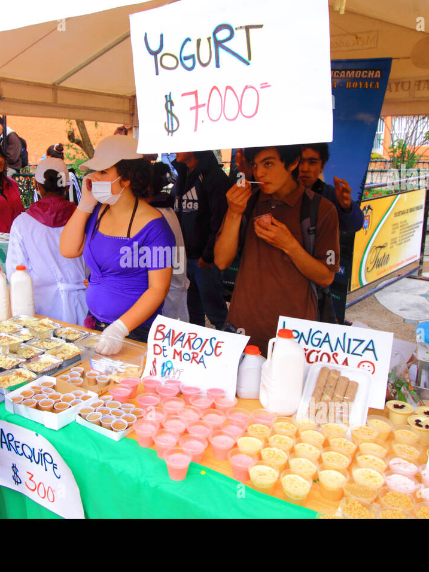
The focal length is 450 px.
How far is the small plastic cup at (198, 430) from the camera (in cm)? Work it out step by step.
Opposite edges: (187, 426), (211, 432)
True size ≈ 8.6 cm
Apparent size = √((211 - 187)² + (432 - 426)²) = 25 px
Distance = focal length × true size / apparent size = 450 × 8.6 / 25 = 154.8 cm
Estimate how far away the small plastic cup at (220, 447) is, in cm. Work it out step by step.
Opposite edges: (221, 430), (221, 461)
True size ≈ 10.2 cm
Apparent size = 461 - 430 = 31 px
Distance = focal length × true size / apparent size = 450 × 10.2 / 31 = 148.1 cm
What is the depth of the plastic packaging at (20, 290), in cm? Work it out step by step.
Opposite edges: (19, 265), (22, 315)
True size ≈ 31.2 cm
Apparent size = √((22 - 19)² + (315 - 265)²) = 50 px
Distance = focal length × true size / apparent size = 450 × 31.2 / 50 = 280.8 cm
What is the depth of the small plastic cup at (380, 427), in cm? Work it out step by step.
Opposite edges: (368, 415), (389, 437)
True size ≈ 10.9 cm
Apparent size = √((389 - 368)² + (437 - 415)²) = 30 px
Distance = focal length × true size / apparent size = 450 × 10.9 / 30 = 163.5 cm
